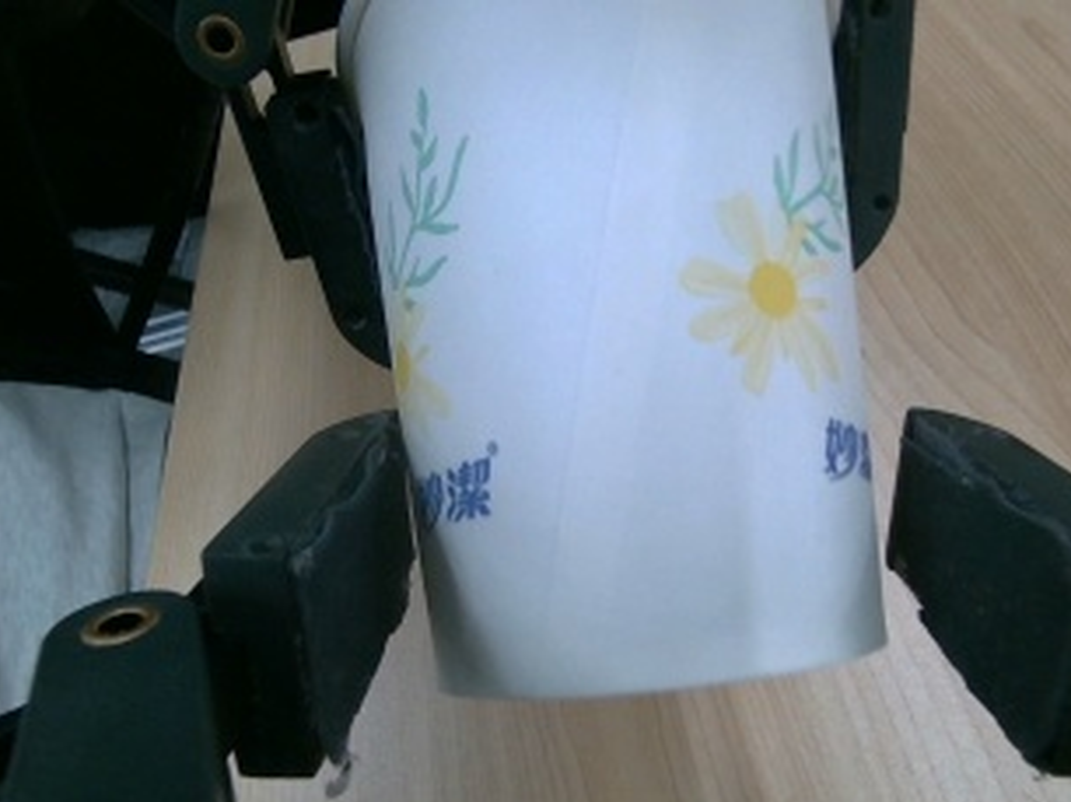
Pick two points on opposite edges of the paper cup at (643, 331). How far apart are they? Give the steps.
Real span ≈ 5.0 cm
Edges: (393, 356), (853, 311)
Apparent span = √((853 - 393)² + (356 - 311)²) = 462 px
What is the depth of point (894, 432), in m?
0.207
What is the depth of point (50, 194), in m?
0.359
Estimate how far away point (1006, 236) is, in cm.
24.1
